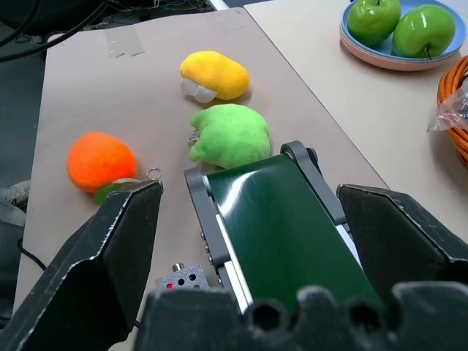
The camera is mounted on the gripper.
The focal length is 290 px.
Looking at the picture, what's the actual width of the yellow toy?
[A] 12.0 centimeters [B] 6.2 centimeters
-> B
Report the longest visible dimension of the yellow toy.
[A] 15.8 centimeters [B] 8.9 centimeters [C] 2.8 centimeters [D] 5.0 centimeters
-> B
